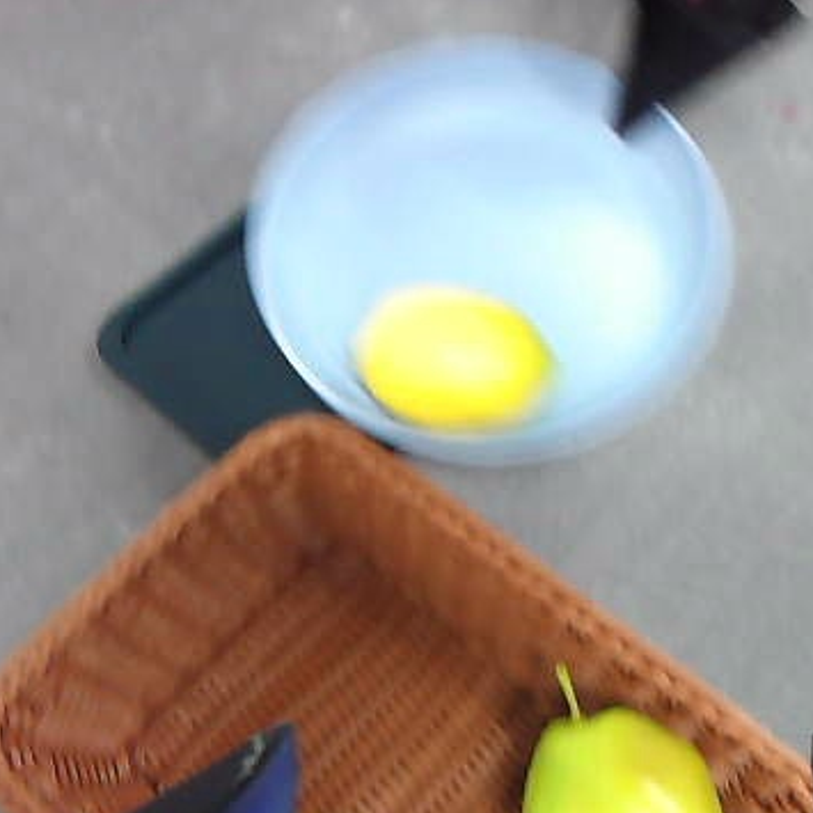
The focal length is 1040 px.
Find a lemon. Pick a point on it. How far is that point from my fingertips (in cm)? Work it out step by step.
Where the fingertips would meet: pixel (557, 756), depth ≈ 13.3 cm
Lemon: pixel (452, 360), depth ≈ 45.8 cm
Forward = object depth − fingertip depth = 45.8 − 13.3 = 32.5 cm
Right of the fingertips ≈ -4.7 cm
Down from the fingertips ≈ -10.9 cm
Total distance = √(forward² + right² + down²) = √(32.5² + (-4.7)² + (-10.9)²) = 34.6 cm
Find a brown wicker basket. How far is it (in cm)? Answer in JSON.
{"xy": [319, 592], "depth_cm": 47.3}
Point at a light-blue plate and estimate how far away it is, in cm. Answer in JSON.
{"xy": [461, 161], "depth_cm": 54.7}
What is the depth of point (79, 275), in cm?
55.9
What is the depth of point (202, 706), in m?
0.45
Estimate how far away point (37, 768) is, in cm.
40.0
